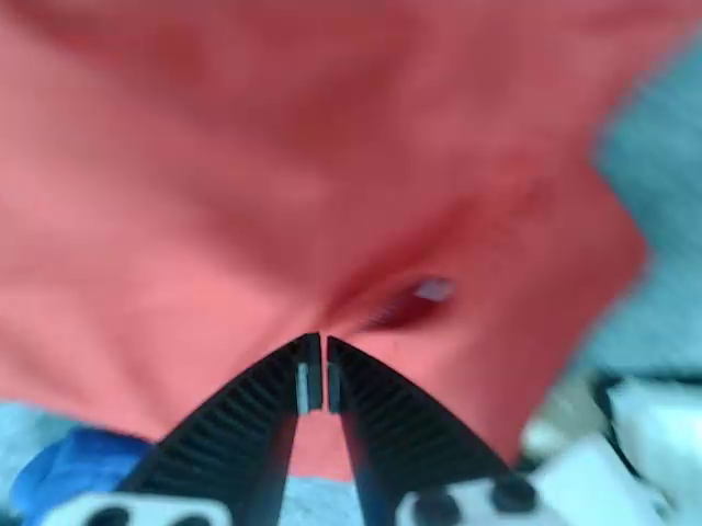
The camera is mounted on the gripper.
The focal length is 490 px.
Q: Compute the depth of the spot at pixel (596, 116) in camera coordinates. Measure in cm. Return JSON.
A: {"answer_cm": 13.5}
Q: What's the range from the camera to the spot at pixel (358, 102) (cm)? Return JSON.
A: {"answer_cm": 13.3}
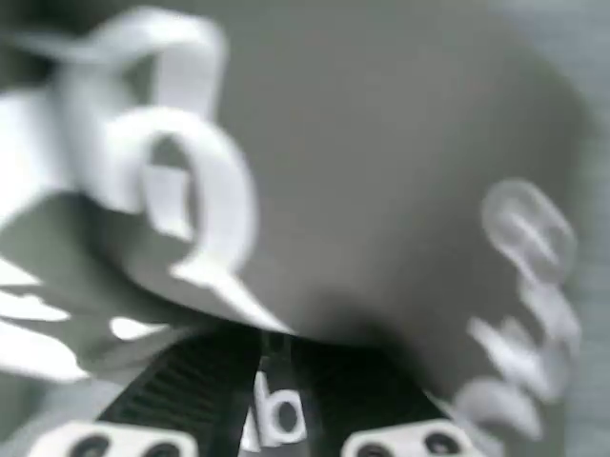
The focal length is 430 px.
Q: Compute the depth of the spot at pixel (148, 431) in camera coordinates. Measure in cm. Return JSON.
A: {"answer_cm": 7.4}
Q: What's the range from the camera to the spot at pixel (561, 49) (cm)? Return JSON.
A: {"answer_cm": 10.3}
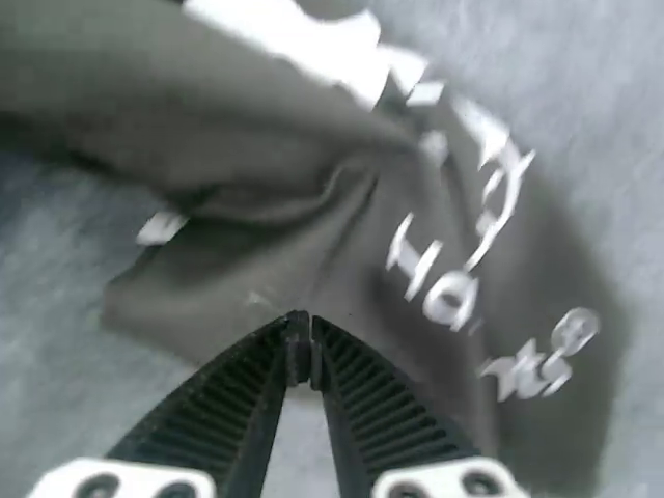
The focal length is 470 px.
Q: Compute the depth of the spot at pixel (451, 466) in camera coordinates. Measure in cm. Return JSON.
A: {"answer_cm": 7.7}
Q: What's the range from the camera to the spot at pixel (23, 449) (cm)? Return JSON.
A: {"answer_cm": 17.9}
